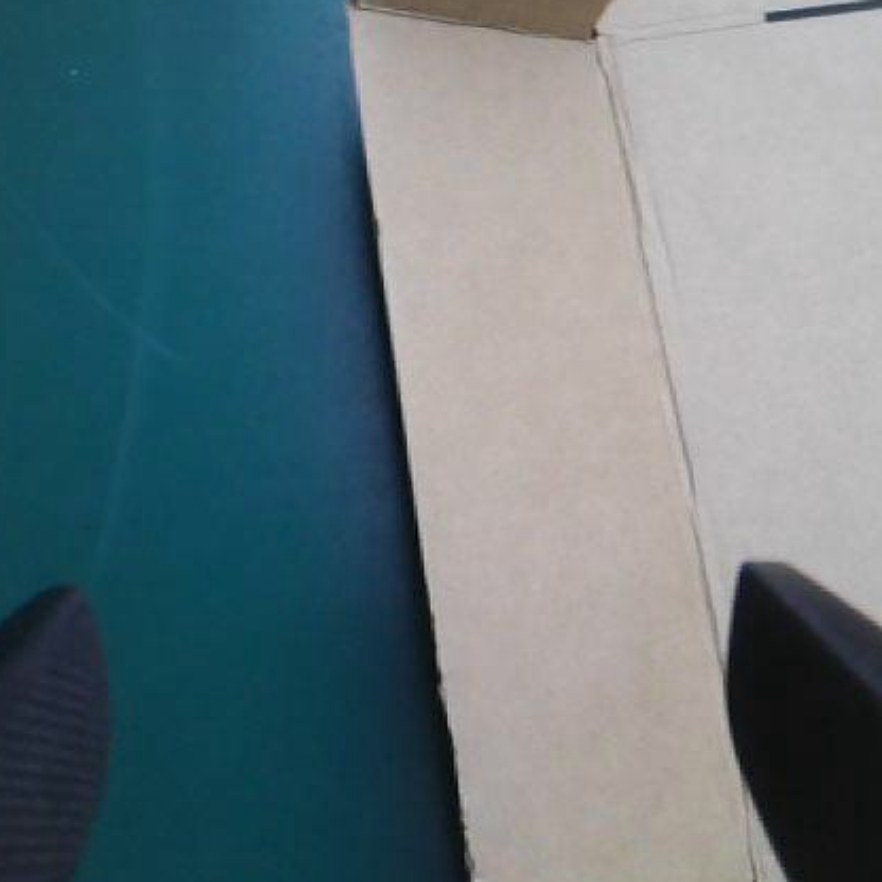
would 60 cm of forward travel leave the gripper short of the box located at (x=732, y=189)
No.
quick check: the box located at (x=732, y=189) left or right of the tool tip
Right.
